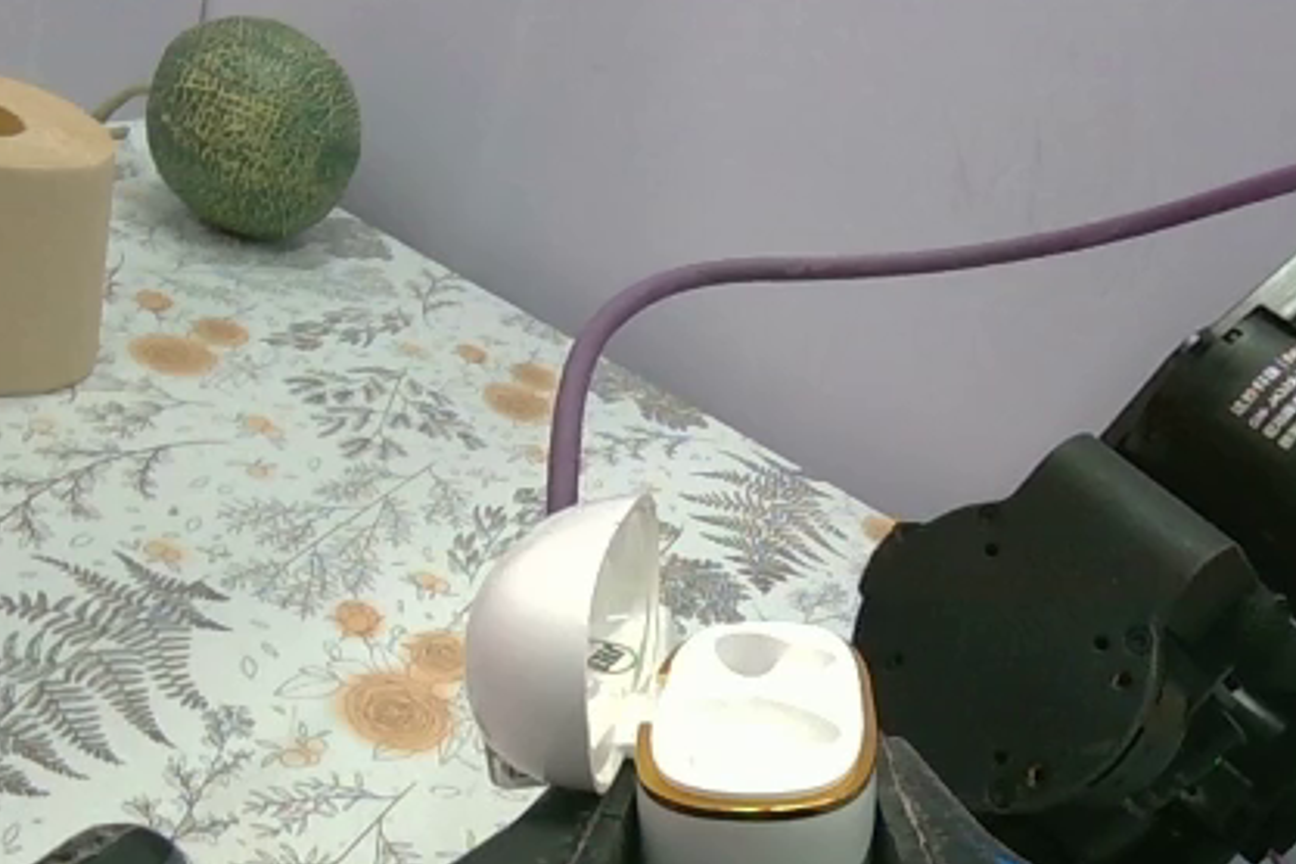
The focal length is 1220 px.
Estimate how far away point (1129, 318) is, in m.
0.721
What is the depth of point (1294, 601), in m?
0.268
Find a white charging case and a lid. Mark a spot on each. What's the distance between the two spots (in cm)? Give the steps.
White charging case: at (750, 818), depth: about 10.4 cm
Lid: at (564, 632), depth: about 10.2 cm
Difference in the image plane: about 2.2 cm
Depth difference = 10.4 - 10.2 = 0.2 cm
Distance = sqrt(difference in the image plane^2 + depth difference^2) = sqrt(2.2^2 + 0.2^2) = 2.2 cm
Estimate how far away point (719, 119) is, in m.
0.757
